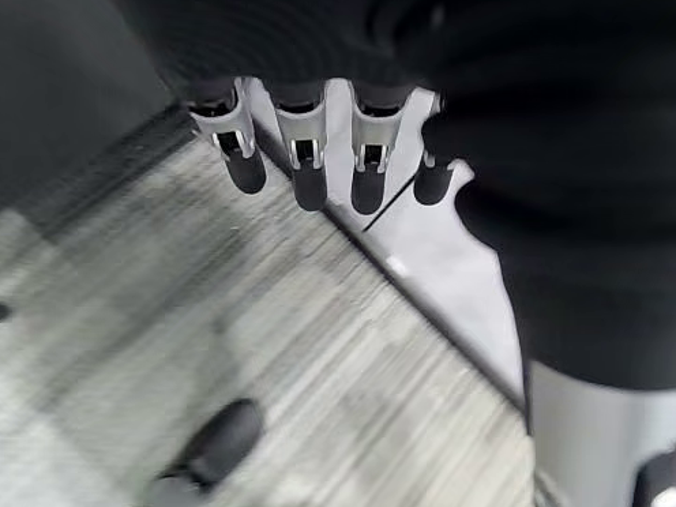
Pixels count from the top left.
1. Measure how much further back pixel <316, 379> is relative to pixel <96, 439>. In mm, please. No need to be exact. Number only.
102
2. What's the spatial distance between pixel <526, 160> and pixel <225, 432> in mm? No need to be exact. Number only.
565
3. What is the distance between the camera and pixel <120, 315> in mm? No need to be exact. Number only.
550
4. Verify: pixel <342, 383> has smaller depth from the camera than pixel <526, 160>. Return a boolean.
false
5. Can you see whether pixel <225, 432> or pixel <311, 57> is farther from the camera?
pixel <225, 432>
